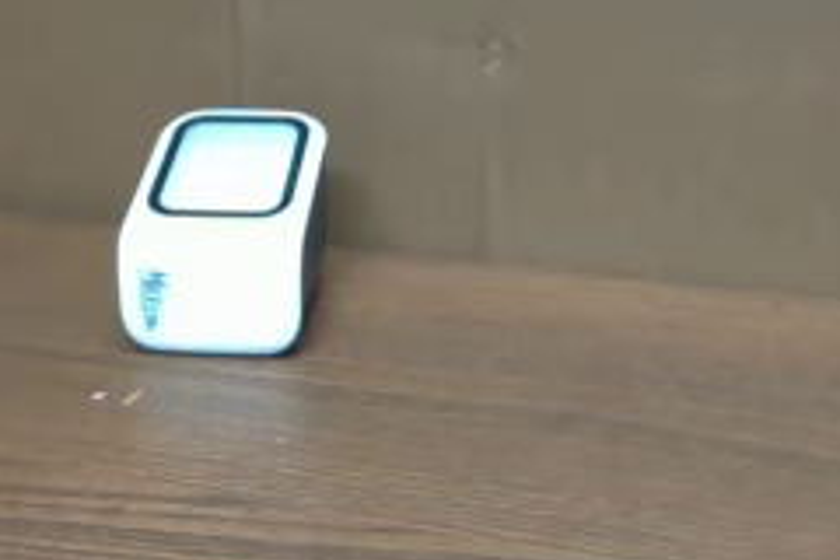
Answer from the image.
Prompt: Is a right pan the correct fix for the white barcode scanner being off-centre?
Response: no

Prompt: Would the white barcode scanner be in the half of this photo touching the neighbouring image if the neighbour went on the right?
Response: no

